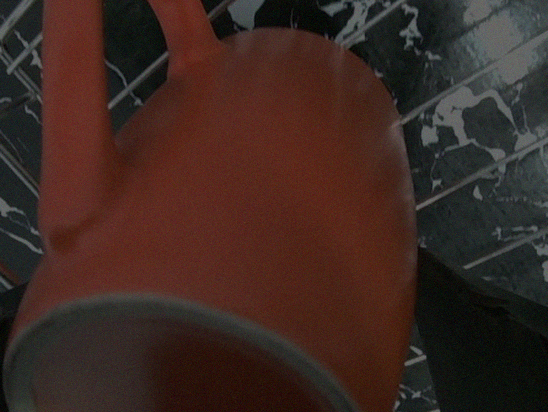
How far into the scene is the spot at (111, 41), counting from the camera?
7.1 inches or so.
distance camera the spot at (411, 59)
Roughly 6.4 inches from the viewpoint.
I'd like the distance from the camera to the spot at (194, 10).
It's about 4.5 inches away.
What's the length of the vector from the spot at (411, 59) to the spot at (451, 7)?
Just about 0.8 inches.
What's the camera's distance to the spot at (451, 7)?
Maybe 6.0 inches.
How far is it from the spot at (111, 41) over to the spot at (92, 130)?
Estimated: 4.9 inches.
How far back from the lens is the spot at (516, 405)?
Close to 3.4 inches.
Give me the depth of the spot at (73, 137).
2.8 inches, roughly.
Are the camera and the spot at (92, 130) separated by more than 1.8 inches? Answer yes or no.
Yes
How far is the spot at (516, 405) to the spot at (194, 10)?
That's roughly 4.3 inches.
